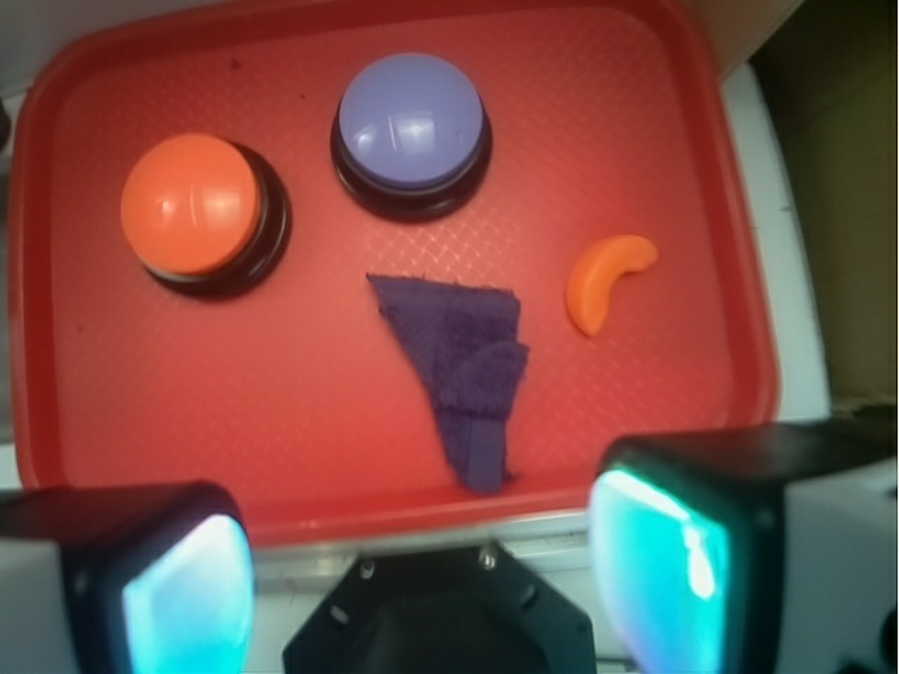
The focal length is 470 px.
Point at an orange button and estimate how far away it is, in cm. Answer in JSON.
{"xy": [191, 204], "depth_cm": 22.0}
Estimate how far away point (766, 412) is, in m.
0.242
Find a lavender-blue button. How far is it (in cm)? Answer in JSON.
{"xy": [410, 122], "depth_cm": 22.7}
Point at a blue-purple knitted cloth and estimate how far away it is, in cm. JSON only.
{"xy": [464, 358], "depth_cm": 23.8}
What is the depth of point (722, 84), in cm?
27.6
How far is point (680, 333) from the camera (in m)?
0.257
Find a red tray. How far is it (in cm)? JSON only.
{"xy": [283, 423], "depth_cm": 25.4}
